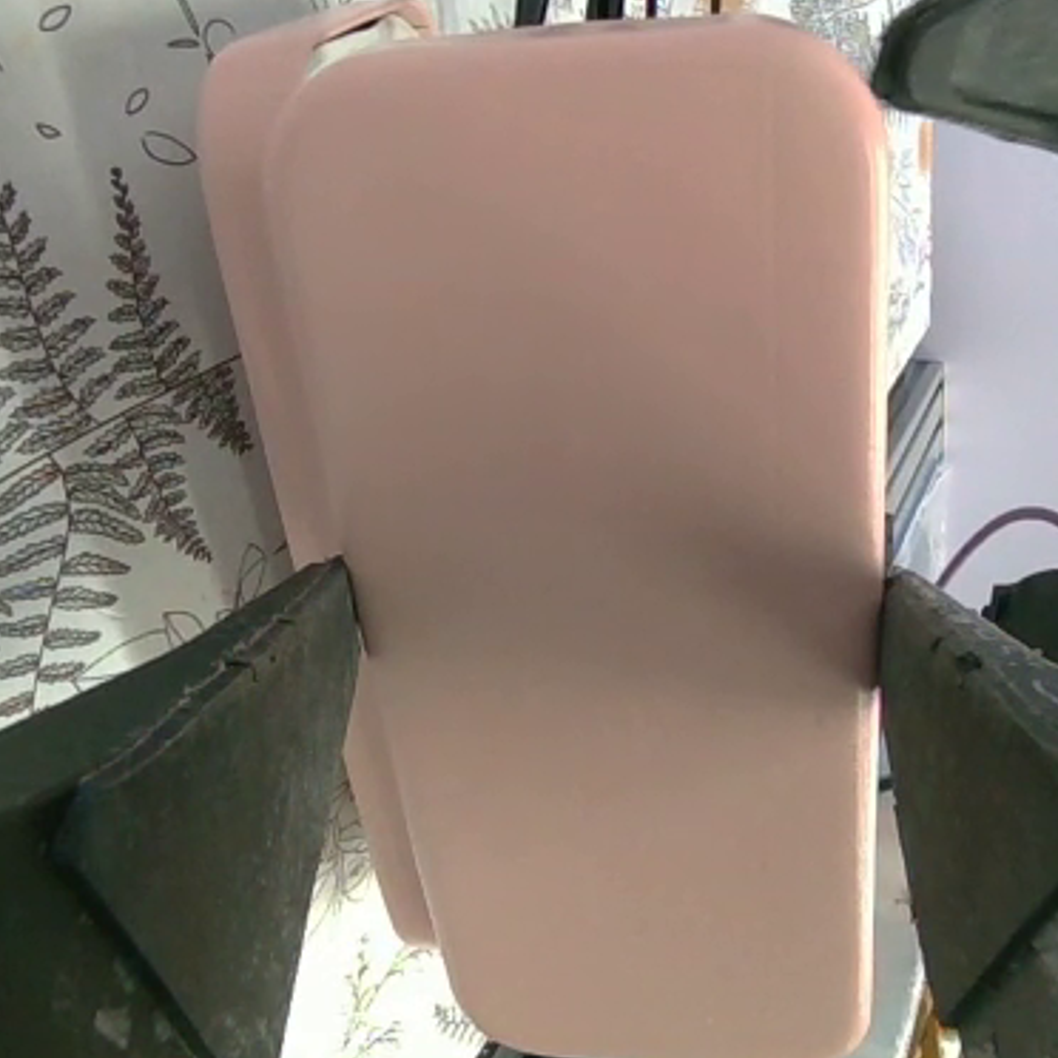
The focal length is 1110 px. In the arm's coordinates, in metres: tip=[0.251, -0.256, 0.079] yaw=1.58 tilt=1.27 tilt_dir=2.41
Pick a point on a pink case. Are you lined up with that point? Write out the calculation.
Pink case: pixel (553, 277)
Going straight down, the gripper lands at: (609, 595)
Offset right in the picture ≈ -0.024 m
Offset up in the picture ≈ 0.040 m
Picture right, in the arm's axes = (cos(yaw), sin(yaw)) = (cos(1.58), sin(1.58)) = (-0.009, 1.000)
Picture up, in the arm's axes = (-sin(yaw), cos(yaw)) = (-1.000, -0.009)
Move = offset right × picture right + offset up × picture up = -0.024 × (-0.009, 1.000) + 0.040 × (-1.000, -0.009) = (-0.040, -0.024) m
Goal = tip + move = (0.251, -0.256) + (-0.040, -0.024) = (0.211, -0.280) m
Distance to move = √((-0.040)² + (-0.024)²) = 0.047 m
Lined up (within 0.02 m)? 0.047 ≥ 0.02, so no
